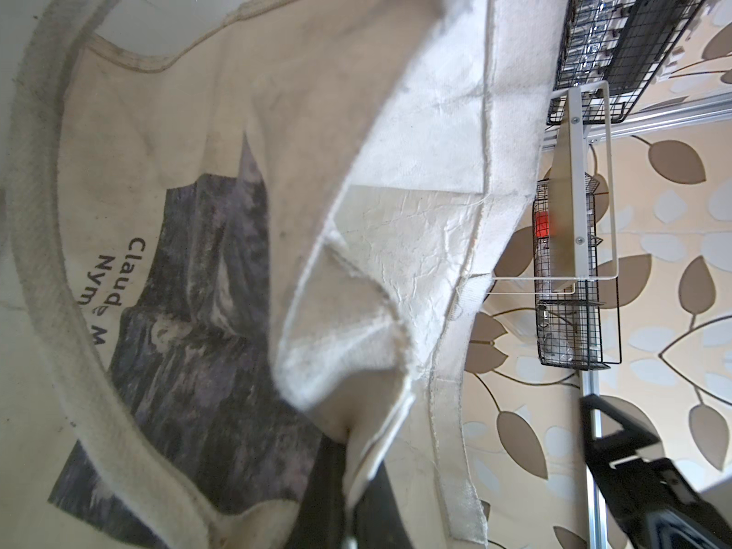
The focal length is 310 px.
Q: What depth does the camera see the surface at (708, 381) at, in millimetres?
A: 652
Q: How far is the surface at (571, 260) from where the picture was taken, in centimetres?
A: 36.3
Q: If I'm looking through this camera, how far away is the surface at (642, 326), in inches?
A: 27.4
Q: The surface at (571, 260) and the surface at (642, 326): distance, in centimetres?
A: 50.0
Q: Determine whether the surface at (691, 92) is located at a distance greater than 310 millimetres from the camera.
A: yes
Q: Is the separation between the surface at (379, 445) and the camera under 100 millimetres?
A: yes
